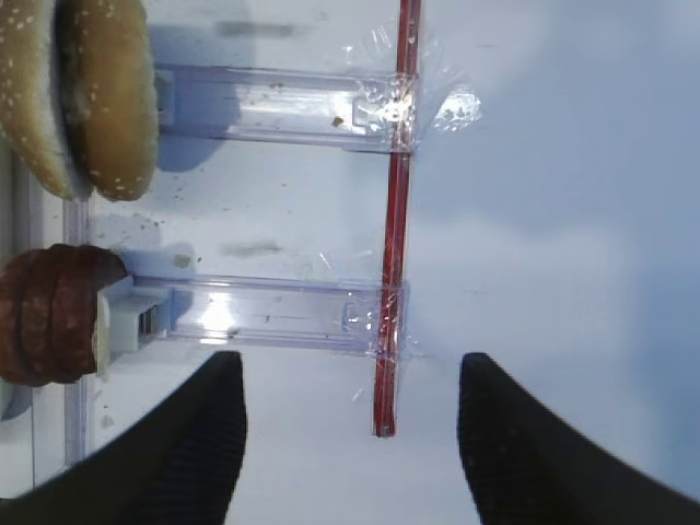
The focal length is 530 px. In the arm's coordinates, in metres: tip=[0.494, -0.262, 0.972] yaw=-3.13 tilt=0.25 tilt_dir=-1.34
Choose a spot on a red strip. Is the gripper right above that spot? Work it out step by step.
Red strip: pixel (395, 219)
Spot straight below the gripper: (367, 267)
Offset right in the picture: about 0.014 m
Offset up in the picture: about 0.025 m
Picture right, in the arm's axes = (cos(yaw), sin(yaw)) = (cos(-3.13), sin(-3.13)) = (-1.000, -0.012)
Picture up, in the arm's axes = (-sin(yaw), cos(yaw)) = (0.012, -1.000)
Move = offset right * picture right + offset up * picture up = 0.014 * (-1.000, -0.012) + 0.025 * (0.012, -1.000) = (-0.014, -0.025) m
Target = tip + move = (0.494, -0.262) + (-0.014, -0.025) = (0.480, -0.287) m
Distance to move = sqrt((-0.014)^2 + (-0.025)^2) = 0.029 m
Lined up (within 0.02 m)? 0.029 >= 0.02, so no
